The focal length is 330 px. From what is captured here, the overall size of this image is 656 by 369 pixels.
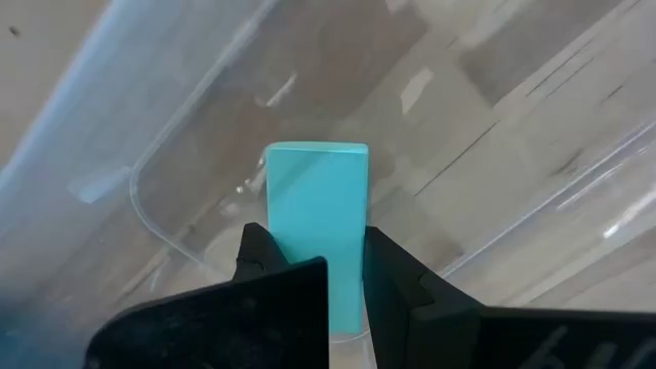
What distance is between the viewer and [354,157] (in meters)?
0.093

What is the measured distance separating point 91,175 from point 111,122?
0.023m

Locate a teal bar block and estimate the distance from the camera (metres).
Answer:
[315,195], 0.096 metres

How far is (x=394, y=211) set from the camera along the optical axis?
12.6cm

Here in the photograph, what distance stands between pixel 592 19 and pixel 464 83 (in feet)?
0.134

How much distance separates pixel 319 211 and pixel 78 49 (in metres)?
0.089

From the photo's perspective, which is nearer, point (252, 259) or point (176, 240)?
point (252, 259)

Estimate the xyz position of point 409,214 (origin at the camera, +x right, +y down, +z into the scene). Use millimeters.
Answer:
(30, 10, 127)

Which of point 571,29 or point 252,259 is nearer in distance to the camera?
point 252,259

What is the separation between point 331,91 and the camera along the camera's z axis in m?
0.107

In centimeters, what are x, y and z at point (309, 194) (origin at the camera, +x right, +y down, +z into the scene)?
(-0.6, 0.2, 9.6)

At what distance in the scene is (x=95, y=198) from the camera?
0.399ft

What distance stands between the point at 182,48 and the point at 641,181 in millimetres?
168

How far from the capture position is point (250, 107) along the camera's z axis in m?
0.109

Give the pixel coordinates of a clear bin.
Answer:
(175, 205)

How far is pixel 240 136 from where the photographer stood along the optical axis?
0.113 m

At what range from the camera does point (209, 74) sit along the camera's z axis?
0.343ft

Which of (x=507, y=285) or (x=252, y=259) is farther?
(x=507, y=285)

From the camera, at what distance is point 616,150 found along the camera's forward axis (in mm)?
117
